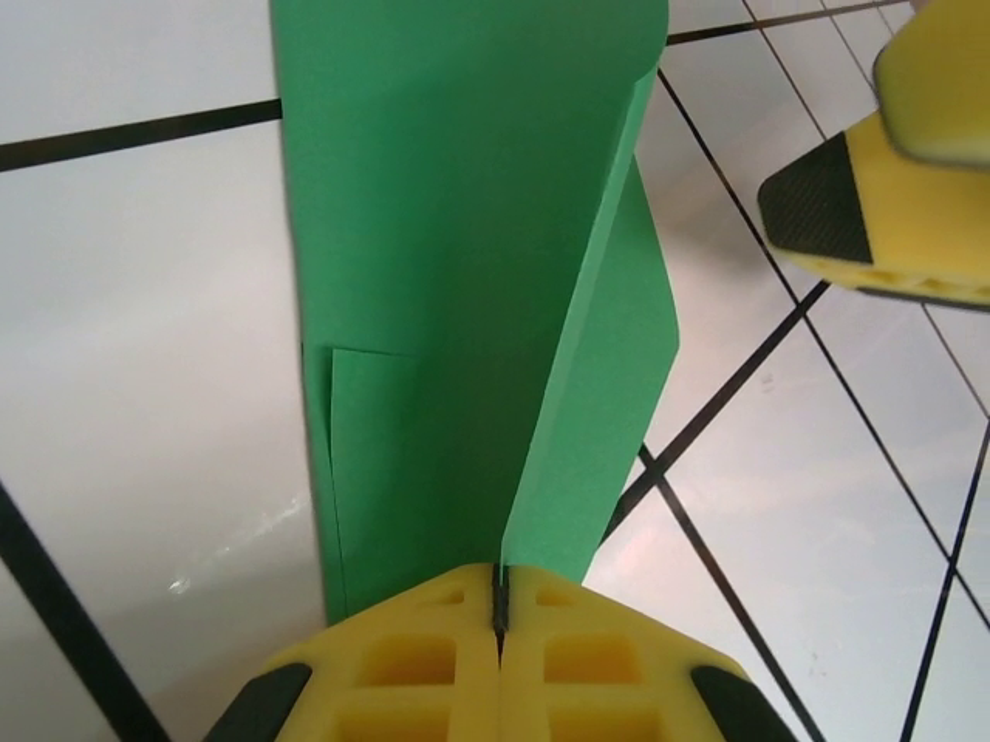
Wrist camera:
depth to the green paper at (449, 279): 119 mm
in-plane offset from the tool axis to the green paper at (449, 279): 10 mm left, 36 mm up
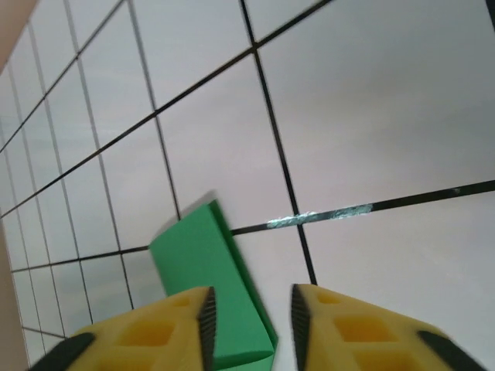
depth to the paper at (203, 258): 217 mm
